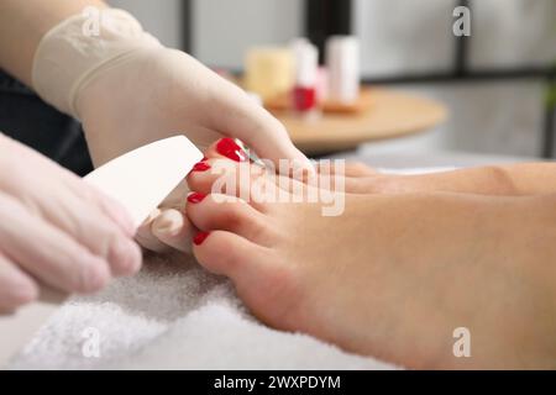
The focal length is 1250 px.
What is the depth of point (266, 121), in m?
0.775
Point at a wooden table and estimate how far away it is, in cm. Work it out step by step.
Location: (365, 121)
Endpoints: (290, 135), (445, 108)
Span in the image = √((445 − 290)² + (135 − 108)²) = 157 px
Physical span ≈ 17.1 cm
Depth = focal length × physical span / span in the image = 1250 × 17.1 / 157 = 136.1 cm
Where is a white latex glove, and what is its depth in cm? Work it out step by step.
Location: (152, 106)
Endpoints: (43, 40), (308, 166)
Span in the image = √((308 − 43)² + (166 − 40)²) = 293 px
Physical span ≈ 18.6 cm
Depth = focal length × physical span / span in the image = 1250 × 18.6 / 293 = 79.4 cm
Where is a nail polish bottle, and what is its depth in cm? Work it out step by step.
Location: (305, 77)
Endpoints: (304, 112), (305, 41)
Span in the image = √((305 − 304)² + (112 − 41)²) = 71 px
Physical span ≈ 8.2 cm
Depth = focal length × physical span / span in the image = 1250 × 8.2 / 71 = 144.4 cm
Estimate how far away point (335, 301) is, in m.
0.698
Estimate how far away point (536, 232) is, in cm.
69.8
